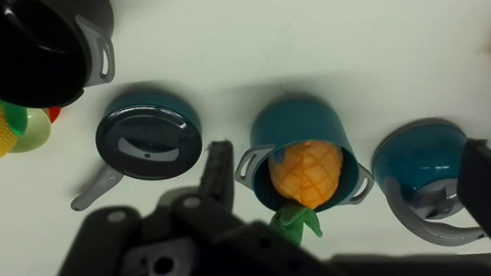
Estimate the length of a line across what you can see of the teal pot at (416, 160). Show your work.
Physical size ~ 13.9 cm
Opposite edges: (413, 122), (435, 243)
Size in pixels = sqrt((435 - 413)**2 + (243 - 122)**2) = 123 px
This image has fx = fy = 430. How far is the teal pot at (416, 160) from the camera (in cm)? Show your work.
Depth = focal length * physical size / size in pixels = 430 * 13.9 / 123 = 48.6 cm
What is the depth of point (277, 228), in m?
0.445
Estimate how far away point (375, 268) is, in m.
0.094
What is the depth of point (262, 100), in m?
0.482
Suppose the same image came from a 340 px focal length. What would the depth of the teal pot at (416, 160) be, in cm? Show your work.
Depth = focal length * physical size / size in pixels = 340 * 13.9 / 123 = 38.4 cm
